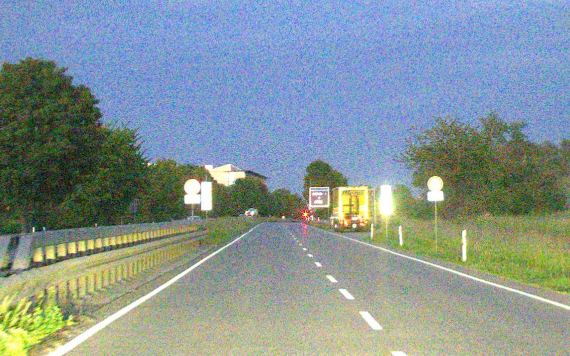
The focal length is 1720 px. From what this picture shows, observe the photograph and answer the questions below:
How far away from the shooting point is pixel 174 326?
21578 mm

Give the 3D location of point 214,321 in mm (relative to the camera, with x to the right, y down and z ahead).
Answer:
(-931, 1874, 22558)

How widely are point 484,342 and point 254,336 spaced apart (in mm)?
2667

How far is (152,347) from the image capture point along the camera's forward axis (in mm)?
18132

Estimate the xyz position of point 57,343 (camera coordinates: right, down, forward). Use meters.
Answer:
(-2.39, 1.74, 18.13)

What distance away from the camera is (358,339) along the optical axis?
19887 mm

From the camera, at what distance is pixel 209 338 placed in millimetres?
19767

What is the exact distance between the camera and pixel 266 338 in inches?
778

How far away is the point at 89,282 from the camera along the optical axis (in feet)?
93.4

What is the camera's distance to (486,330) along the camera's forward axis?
21.8m

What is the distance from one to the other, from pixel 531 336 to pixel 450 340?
1425mm

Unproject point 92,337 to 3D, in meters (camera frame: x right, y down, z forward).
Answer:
(-2.18, 1.80, 19.49)

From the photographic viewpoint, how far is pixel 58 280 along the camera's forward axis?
22.4m

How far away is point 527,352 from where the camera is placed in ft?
59.7
